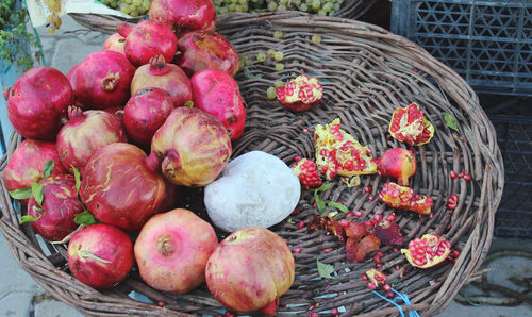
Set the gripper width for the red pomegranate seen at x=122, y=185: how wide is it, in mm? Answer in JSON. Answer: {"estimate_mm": 90}
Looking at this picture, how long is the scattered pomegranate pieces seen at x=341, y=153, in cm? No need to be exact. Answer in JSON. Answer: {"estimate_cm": 8}
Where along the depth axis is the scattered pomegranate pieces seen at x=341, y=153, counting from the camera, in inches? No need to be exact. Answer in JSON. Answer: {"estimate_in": 36}
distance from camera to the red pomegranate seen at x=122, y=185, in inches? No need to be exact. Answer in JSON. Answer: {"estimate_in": 31}
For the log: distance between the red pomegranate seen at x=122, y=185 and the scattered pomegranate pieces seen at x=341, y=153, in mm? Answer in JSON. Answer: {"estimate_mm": 266}
